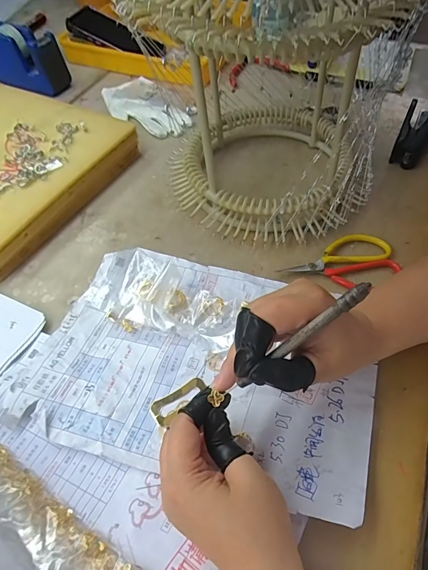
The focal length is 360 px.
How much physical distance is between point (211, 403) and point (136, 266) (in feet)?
0.588

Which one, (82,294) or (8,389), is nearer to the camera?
(8,389)

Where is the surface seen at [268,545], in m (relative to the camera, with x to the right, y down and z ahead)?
(0.030, 0.142, 0.176)

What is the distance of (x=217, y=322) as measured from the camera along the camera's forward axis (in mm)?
339

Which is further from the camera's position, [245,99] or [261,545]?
[245,99]

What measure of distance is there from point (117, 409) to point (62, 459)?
0.053 meters

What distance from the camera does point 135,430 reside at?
0.945 feet

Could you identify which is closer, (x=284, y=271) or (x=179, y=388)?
(x=179, y=388)

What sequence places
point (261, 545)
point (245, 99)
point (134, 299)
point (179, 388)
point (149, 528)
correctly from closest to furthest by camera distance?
1. point (261, 545)
2. point (149, 528)
3. point (179, 388)
4. point (134, 299)
5. point (245, 99)

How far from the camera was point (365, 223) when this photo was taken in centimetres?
41.0

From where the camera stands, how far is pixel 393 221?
1.353ft

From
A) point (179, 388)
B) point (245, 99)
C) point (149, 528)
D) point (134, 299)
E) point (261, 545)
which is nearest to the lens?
point (261, 545)

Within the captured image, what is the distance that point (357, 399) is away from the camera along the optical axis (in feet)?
0.921

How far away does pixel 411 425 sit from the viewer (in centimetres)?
26.5

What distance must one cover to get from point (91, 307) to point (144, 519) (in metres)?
0.201

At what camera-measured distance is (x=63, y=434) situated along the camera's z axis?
0.941 ft

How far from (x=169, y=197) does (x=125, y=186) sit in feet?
0.245

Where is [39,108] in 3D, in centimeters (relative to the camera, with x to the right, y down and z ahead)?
(-22.4, -22.7, 54.3)

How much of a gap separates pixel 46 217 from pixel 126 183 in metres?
0.116

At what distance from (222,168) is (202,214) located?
88 millimetres

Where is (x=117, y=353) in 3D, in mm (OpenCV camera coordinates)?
(-85, 66, 335)

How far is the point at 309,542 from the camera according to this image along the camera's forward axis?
0.734 feet

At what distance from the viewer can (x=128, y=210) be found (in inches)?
18.27
